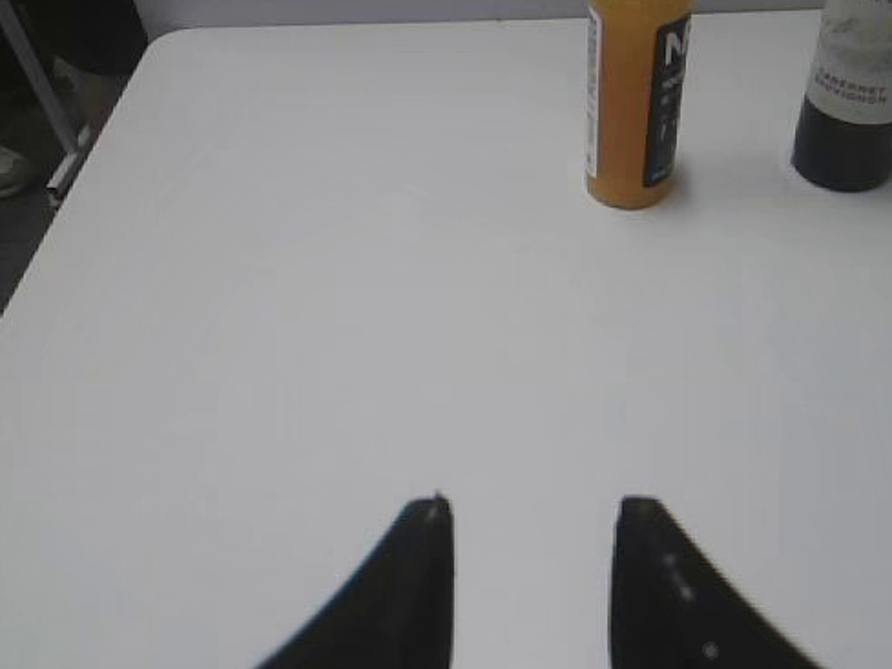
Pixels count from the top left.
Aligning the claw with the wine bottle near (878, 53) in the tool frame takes 7 inches to the right and 2 inches up.
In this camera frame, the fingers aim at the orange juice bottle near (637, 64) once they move up.
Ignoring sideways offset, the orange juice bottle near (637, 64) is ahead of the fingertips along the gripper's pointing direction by 14 inches.
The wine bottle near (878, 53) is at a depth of 18 inches.
